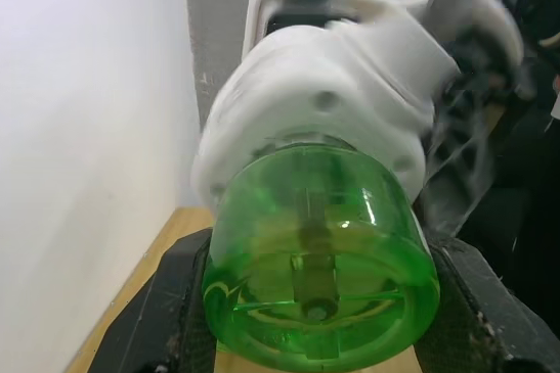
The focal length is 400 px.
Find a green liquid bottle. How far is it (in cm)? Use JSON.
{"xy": [319, 283], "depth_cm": 7.0}
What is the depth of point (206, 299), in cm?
7.1
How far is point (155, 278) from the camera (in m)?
0.072
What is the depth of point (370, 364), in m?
0.077
